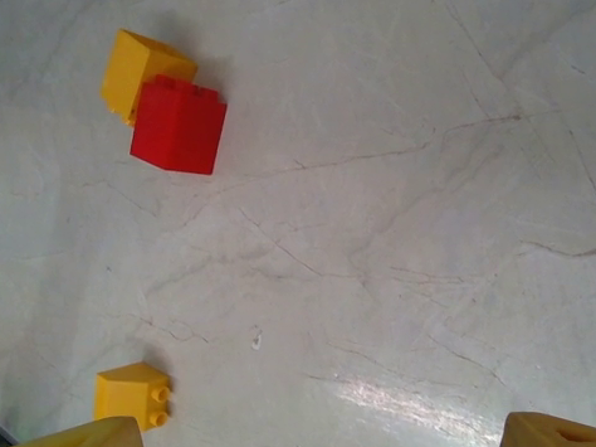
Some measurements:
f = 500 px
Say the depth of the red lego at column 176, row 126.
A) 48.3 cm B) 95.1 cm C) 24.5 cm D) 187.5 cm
C) 24.5 cm

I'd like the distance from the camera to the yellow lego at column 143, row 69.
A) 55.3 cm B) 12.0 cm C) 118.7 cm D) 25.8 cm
D) 25.8 cm

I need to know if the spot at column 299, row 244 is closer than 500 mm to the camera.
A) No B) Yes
B) Yes

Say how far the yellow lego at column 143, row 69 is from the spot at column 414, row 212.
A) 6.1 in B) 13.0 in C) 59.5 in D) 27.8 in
A) 6.1 in

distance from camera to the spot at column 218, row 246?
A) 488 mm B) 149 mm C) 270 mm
C) 270 mm

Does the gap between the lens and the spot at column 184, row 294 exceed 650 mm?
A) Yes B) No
B) No

